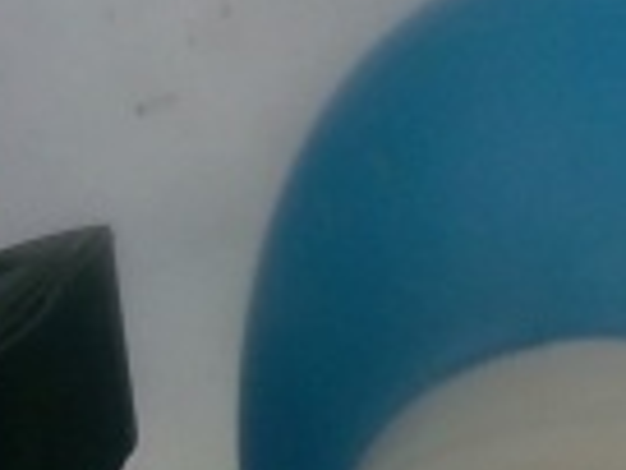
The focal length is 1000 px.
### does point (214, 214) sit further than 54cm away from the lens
no

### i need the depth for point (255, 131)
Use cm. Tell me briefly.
The depth is 23.8cm.

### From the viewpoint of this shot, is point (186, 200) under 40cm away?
yes

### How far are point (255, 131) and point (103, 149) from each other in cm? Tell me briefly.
Approximately 3.7cm.

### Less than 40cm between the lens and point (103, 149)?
yes

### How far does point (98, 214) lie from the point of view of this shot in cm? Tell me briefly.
25.2cm, roughly.

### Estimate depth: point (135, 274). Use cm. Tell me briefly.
About 25.5cm.

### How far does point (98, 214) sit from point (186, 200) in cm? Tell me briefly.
They're about 2.2cm apart.

